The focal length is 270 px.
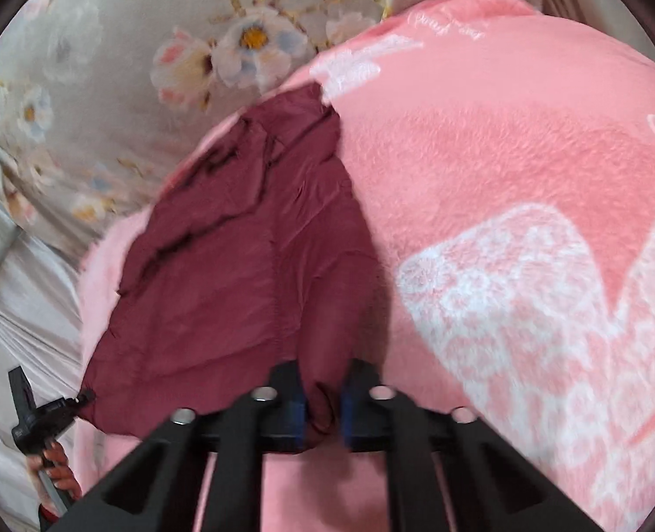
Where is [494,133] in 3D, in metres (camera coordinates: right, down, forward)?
(0.121, -0.096, 0.150)

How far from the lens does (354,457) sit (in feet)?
0.328

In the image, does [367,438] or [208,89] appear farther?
[208,89]

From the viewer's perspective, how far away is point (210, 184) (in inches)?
13.98

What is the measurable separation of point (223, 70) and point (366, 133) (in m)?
0.479

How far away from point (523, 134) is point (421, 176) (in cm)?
8.7

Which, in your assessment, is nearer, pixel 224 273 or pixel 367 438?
pixel 367 438

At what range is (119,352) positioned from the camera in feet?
0.795

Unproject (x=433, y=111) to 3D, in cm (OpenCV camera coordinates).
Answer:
(9.7, -14.1, 20.2)

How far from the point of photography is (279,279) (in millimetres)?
175

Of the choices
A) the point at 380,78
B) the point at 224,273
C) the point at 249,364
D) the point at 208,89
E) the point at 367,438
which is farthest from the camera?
the point at 208,89

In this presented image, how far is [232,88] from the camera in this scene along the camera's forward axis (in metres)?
0.513

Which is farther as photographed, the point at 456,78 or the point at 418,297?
the point at 456,78

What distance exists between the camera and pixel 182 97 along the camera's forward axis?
0.471 meters

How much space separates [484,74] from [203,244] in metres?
0.359

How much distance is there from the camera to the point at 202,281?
8.87 inches

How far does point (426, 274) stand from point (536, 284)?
57mm

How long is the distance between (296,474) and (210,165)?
45.7 cm

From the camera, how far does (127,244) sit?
22.54 inches

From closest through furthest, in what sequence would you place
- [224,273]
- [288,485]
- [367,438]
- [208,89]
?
[367,438], [288,485], [224,273], [208,89]

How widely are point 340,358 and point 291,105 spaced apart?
34.9cm

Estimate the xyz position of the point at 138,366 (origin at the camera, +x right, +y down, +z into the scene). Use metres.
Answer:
(-0.190, 0.100, 0.207)

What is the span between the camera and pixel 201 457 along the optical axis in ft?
0.191
